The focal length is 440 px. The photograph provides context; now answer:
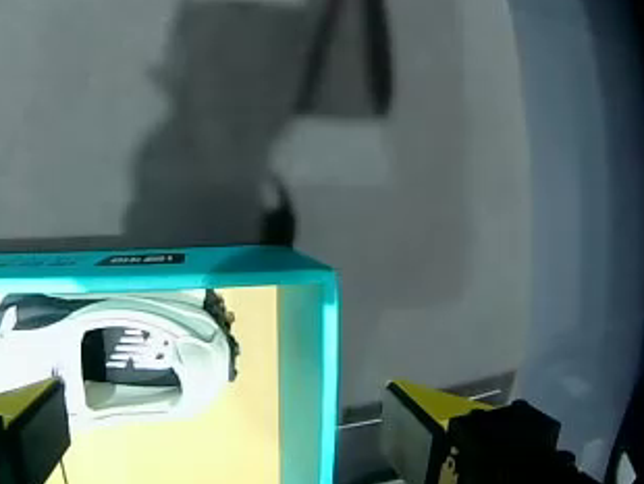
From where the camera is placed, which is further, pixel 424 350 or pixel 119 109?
pixel 424 350

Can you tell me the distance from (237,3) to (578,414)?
64.7 cm

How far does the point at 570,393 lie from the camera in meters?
0.496

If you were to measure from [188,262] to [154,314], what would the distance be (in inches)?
1.60

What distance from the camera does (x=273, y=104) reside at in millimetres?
354

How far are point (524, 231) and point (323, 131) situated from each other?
0.806 ft

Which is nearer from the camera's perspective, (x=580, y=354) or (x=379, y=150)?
(x=379, y=150)

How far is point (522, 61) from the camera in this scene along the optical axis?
426mm

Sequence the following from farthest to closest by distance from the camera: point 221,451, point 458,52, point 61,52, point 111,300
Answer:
1. point 458,52
2. point 221,451
3. point 61,52
4. point 111,300

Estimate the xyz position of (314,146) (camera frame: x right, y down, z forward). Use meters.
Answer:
(-0.005, -0.081, 0.367)

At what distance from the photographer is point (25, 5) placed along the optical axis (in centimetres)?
28.2

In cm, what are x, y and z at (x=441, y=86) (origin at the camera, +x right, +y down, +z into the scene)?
(12.0, -14.8, 39.8)

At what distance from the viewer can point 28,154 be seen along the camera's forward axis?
11.81 inches

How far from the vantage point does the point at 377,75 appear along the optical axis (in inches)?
14.88

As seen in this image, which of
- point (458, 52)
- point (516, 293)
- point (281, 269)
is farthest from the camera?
point (516, 293)

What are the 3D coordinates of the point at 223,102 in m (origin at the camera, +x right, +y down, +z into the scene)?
(-0.079, -0.115, 0.343)

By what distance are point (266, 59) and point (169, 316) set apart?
0.227m

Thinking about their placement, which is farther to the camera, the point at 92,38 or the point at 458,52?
the point at 458,52

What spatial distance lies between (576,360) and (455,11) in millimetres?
440

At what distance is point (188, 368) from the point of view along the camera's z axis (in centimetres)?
25.5

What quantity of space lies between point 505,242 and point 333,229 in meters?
0.193

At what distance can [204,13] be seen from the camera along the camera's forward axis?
0.330 metres

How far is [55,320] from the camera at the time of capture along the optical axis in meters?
0.241
